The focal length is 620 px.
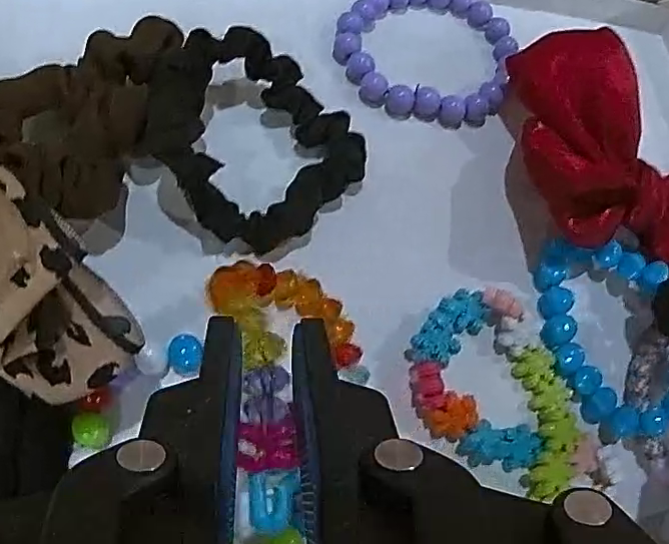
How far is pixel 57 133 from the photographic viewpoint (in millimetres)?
153

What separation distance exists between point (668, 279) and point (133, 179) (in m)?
0.161

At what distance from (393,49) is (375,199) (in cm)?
6.1

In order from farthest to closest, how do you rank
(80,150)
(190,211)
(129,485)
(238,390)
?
(190,211) → (80,150) → (238,390) → (129,485)

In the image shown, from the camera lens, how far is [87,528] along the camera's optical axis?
0.218 ft

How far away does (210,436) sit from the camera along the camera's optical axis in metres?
0.088

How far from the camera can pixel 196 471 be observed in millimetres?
82

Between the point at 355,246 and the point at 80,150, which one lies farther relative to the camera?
the point at 355,246

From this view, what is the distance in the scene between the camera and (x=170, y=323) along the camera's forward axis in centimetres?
16.2

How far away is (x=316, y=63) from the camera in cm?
19.9

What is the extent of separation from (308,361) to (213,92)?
0.114 metres

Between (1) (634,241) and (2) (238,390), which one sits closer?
(2) (238,390)

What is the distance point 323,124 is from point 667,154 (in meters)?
0.142

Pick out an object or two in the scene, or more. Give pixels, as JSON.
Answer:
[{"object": "rainbow bead bracelet", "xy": [289, 290]}, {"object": "purple bead bracelet", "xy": [420, 99]}]

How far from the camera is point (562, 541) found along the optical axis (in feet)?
0.225

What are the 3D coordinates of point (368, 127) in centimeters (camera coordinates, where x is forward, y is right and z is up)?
(19.4, 1.1, 4.6)

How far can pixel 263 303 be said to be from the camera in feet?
0.539

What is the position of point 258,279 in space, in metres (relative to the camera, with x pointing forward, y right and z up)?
(0.164, -0.020, -0.002)
